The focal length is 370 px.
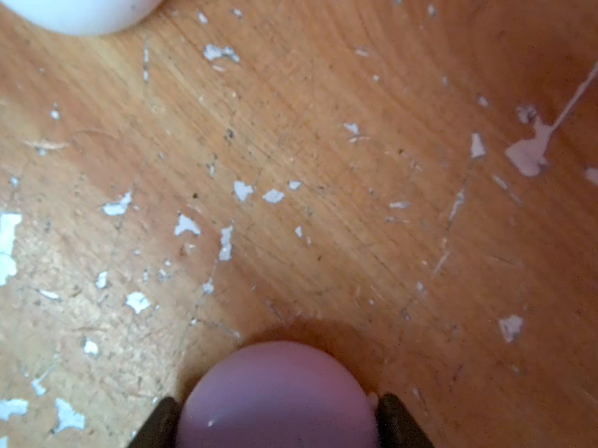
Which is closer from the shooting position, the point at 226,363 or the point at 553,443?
the point at 226,363

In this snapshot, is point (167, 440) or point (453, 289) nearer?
point (167, 440)

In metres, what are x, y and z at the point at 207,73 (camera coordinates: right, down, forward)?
(-0.024, -0.036, 0.091)

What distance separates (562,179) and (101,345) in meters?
0.129

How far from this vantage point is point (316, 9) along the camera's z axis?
9.1 centimetres

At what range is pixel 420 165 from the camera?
9.8 cm

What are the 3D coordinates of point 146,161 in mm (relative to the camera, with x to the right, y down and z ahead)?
(-40, -15, 92)

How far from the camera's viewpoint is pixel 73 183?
9.2 cm

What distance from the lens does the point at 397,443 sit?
0.081 meters

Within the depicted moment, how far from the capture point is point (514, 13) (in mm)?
95

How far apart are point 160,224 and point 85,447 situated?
6.1cm

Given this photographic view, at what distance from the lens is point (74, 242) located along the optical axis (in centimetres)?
9.3

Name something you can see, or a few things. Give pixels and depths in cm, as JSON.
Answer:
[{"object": "round lavender charging case", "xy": [278, 444], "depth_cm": 8.3}]

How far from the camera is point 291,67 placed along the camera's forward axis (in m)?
0.092

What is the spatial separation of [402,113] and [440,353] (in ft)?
0.200

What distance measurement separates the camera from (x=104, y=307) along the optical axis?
0.096m
